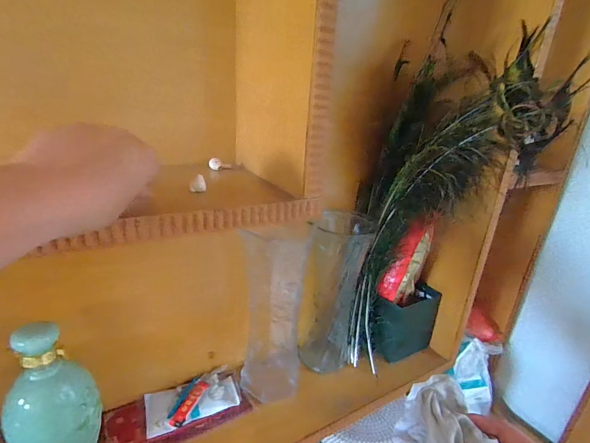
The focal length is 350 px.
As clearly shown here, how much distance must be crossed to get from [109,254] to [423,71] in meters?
0.554

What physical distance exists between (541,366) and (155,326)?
92.4 centimetres

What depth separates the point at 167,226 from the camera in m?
0.295

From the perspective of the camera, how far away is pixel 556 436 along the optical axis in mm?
773

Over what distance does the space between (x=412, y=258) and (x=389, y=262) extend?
0.042m

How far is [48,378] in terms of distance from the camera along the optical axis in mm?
408

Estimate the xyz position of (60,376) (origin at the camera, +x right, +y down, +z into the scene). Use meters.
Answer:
(-0.274, 0.182, 0.416)

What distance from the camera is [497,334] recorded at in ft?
2.564

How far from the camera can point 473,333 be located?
28.78 inches

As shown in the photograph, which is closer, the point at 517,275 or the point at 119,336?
the point at 119,336

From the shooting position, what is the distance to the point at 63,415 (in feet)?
1.380

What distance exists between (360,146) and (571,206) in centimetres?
58.2

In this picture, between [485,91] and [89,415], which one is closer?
[89,415]

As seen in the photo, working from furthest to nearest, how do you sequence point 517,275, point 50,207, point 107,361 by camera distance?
point 517,275 → point 107,361 → point 50,207

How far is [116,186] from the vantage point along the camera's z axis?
0.243 meters

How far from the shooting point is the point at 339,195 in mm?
658

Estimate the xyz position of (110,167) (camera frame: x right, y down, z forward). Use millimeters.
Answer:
(-119, -35, 235)

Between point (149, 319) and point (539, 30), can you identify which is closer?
point (539, 30)

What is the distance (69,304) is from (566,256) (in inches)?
39.68

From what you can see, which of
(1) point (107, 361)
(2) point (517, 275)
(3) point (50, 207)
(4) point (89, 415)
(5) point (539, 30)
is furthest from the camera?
(2) point (517, 275)

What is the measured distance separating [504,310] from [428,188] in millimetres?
430

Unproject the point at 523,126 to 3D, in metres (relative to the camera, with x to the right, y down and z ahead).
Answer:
(0.318, -0.132, 0.472)

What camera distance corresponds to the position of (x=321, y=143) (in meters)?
0.342
